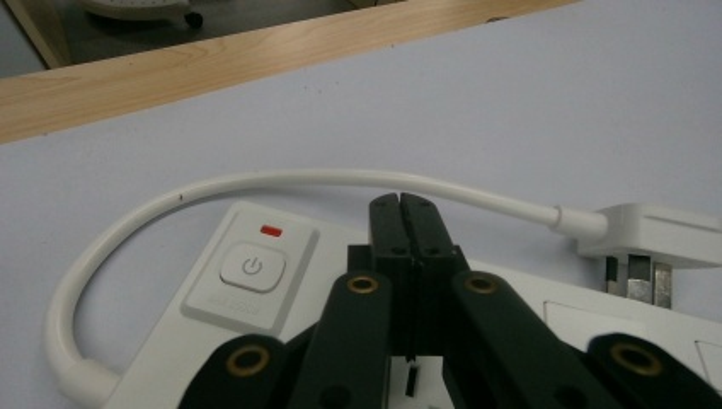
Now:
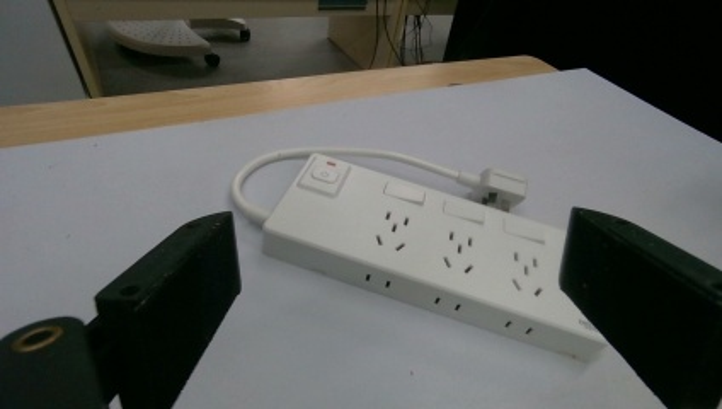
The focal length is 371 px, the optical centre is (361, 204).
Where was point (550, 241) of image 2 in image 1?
out of view
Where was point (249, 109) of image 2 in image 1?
[163, 95]
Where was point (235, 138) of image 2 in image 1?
[105, 165]
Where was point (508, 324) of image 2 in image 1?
out of view
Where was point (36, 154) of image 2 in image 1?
out of view
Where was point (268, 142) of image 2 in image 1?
[170, 165]
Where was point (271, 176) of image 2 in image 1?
[162, 249]
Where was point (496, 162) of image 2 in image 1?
[600, 158]
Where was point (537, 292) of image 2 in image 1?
out of view
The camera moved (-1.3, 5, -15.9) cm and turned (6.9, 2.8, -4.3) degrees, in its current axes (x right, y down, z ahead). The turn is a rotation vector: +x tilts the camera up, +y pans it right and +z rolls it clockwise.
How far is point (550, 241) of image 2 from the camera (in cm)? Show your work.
Match in image 1: out of view, so can't triangulate
Depth by eye ≈ 25.8 cm
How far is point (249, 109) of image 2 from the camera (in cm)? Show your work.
Match in image 1: (163, 95)
Lens distortion: small
Without the rotation = (163, 95) rotated by (-6.9, -2.8, 4.3) degrees = (153, 125)
Parallax in x = 153 - 249 = -96 px
Pixels from centre = 153 - 361 = -208 px
Depth = (focal length * move right - pixels from centre * move ahead) / parallax = (371 * (-1.3) - (-208) * (-15.9)) / (-96) = (-482.3 - 3307.2) / (-96) = -3789.5 / (-96) = 39.5 cm
